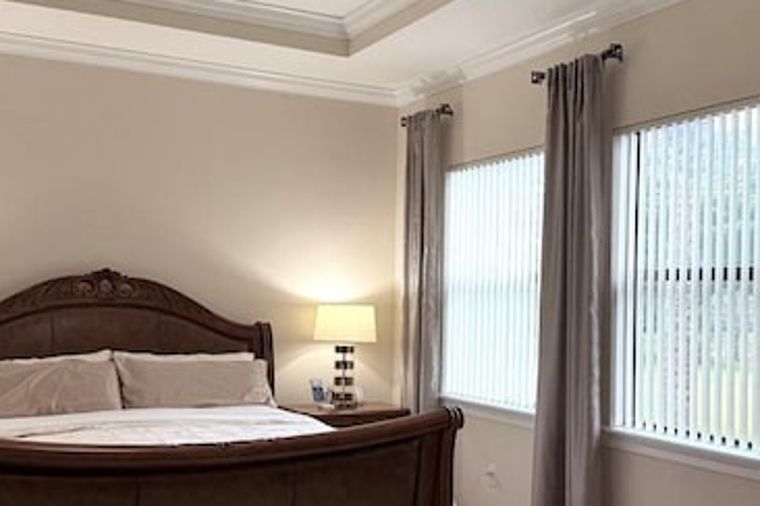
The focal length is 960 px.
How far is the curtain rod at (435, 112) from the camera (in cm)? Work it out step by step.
Endpoints: (399, 120), (454, 109)
True span ≈ 33.5 cm
Span in pixels = √((454 − 399)² + (120 − 109)²) = 56 px
Depth = focal length × true span ÷ span in pixels = 960 × 33.5 ÷ 56 = 574.3 cm
